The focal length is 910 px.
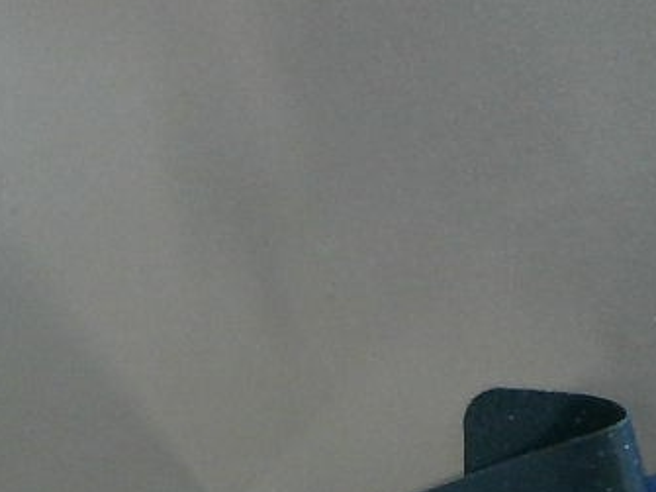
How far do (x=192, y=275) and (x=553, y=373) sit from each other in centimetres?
12.1

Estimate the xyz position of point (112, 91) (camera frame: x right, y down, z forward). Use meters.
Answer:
(-0.073, -0.053, 0.314)

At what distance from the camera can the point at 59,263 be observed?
1.069 feet

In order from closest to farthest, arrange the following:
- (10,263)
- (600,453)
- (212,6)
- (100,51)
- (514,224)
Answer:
(600,453) < (514,224) < (212,6) < (100,51) < (10,263)

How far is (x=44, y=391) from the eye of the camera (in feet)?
1.083

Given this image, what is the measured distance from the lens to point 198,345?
30.0cm

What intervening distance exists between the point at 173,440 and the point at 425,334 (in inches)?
3.80

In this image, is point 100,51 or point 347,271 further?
point 100,51

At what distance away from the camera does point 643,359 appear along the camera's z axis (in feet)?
0.769

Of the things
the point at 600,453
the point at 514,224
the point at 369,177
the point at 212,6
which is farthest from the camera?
the point at 212,6

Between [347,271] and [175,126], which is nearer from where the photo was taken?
[347,271]

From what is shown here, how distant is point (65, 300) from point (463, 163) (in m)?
0.152

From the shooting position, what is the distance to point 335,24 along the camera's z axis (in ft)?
0.899

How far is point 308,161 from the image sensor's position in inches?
11.01

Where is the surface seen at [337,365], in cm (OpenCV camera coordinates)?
(0.3, 3.6, 27.6)

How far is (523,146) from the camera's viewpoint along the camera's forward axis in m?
0.248

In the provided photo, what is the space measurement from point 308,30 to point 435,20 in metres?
0.042

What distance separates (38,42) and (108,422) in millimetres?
136

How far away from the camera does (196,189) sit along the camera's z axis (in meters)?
0.299

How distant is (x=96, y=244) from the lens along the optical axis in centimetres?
31.8

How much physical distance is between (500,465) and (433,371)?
0.033 metres

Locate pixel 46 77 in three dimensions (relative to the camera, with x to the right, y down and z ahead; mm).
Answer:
(-100, -60, 327)

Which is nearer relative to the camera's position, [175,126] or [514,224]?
[514,224]
